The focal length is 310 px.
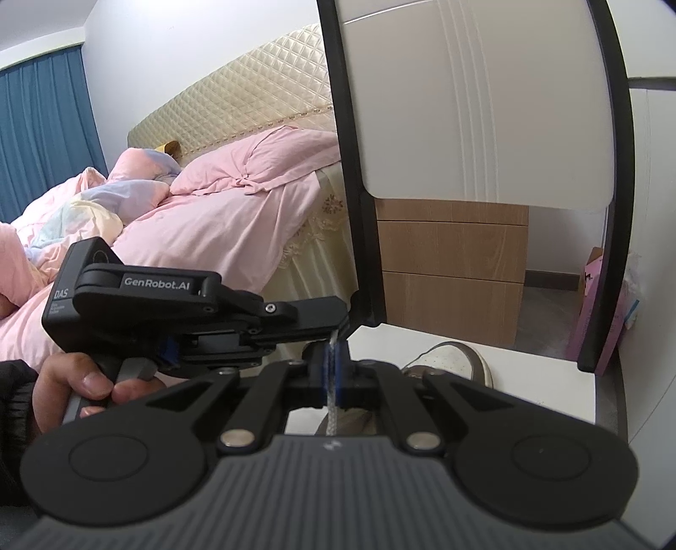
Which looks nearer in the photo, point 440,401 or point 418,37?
point 440,401

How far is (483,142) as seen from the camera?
27.4 centimetres

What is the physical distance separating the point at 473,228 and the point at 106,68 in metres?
3.01

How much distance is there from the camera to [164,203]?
3.307 ft

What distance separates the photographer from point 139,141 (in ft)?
5.58

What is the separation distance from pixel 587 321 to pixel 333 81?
78.4 centimetres

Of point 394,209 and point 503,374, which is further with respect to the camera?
point 394,209

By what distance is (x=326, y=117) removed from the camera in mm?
995

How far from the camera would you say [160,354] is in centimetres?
16.7

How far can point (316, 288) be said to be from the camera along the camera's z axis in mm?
816

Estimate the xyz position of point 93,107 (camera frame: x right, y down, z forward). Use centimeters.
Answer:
(-229.8, -160.7, 209.3)

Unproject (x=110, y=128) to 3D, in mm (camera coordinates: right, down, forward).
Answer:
(-1938, -1276, 2065)

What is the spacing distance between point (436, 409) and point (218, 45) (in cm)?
172.6

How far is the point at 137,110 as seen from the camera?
5.746 feet

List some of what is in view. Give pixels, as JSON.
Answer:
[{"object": "white lace", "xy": [332, 416]}]

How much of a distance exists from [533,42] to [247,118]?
1.19 m

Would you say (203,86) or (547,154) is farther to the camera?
(203,86)

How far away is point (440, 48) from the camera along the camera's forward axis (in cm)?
25.2
